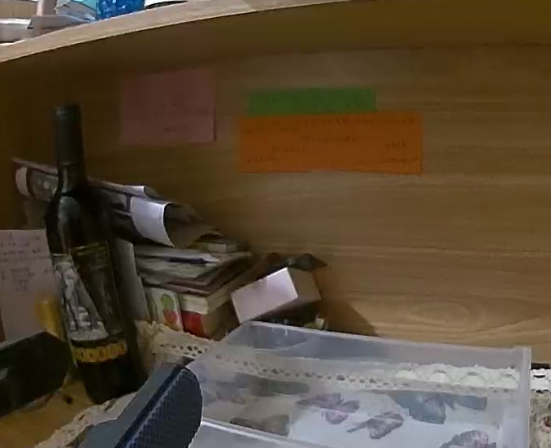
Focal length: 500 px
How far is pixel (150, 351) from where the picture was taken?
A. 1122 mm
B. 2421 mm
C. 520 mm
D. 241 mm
C
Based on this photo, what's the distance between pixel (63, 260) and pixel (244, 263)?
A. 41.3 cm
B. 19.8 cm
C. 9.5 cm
B
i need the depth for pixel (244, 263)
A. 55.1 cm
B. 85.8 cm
A
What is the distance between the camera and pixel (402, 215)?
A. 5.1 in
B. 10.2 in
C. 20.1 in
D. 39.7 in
C
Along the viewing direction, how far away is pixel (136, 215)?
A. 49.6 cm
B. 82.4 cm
A
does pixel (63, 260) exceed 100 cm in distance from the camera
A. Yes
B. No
B
